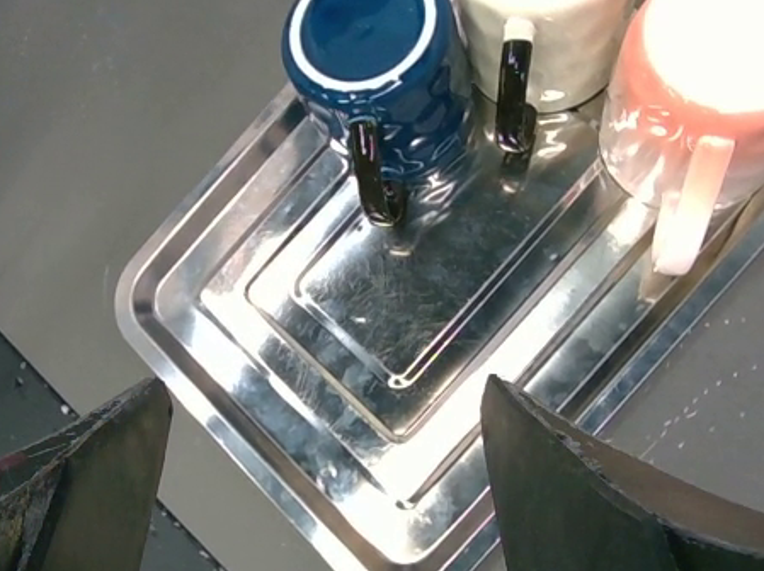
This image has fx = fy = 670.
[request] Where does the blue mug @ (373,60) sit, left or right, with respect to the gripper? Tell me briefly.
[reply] Measured against the claw, the blue mug @ (373,60) lies right.
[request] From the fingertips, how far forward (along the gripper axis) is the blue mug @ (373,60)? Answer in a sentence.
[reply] In the pointing direction, the distance still to close between the jaws and the blue mug @ (373,60) is 20.1 centimeters.
